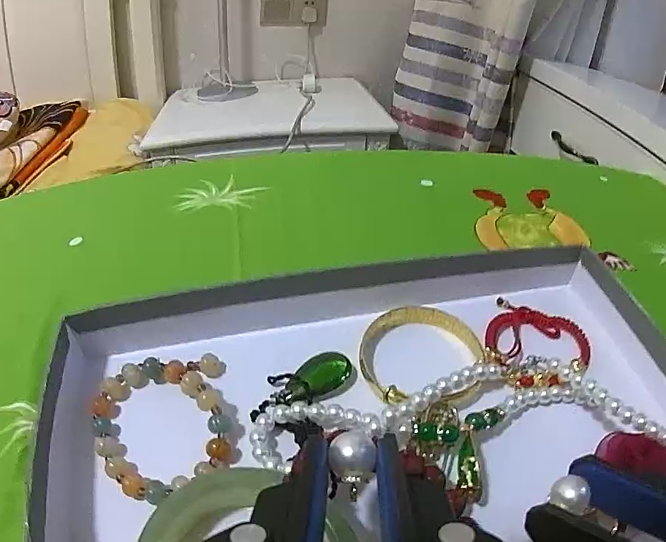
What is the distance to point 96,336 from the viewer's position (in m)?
0.194

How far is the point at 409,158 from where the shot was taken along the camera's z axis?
40.1 centimetres

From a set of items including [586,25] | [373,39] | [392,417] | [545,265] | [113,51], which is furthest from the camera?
[373,39]

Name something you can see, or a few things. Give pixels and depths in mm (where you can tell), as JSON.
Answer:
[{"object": "pearl necklace", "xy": [574, 400]}, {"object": "pastel bracelet", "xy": [164, 424]}, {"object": "green tabletop", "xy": [355, 202], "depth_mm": 331}, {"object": "gold bangle", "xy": [421, 326]}, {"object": "green pendant", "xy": [325, 374], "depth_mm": 193}, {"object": "tray", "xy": [281, 296], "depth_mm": 214}]

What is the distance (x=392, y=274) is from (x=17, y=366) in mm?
209

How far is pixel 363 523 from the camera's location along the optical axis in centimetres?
14.6

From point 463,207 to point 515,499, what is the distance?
0.760 ft

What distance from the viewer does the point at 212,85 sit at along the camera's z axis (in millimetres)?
1106

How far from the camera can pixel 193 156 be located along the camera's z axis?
86.4cm

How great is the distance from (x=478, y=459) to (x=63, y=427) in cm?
17.3

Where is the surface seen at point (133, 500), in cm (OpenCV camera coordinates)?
(-8.0, 8.7, 14.8)

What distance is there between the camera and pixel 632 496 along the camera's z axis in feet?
0.340

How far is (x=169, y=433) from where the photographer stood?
17.3 centimetres

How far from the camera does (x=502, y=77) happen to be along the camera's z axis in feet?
2.382

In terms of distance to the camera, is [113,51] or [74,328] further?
[113,51]

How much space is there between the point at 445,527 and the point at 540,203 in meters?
0.335

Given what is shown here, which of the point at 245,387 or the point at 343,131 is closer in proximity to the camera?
the point at 245,387

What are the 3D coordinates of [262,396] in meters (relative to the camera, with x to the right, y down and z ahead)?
(-0.031, 0.054, 0.190)
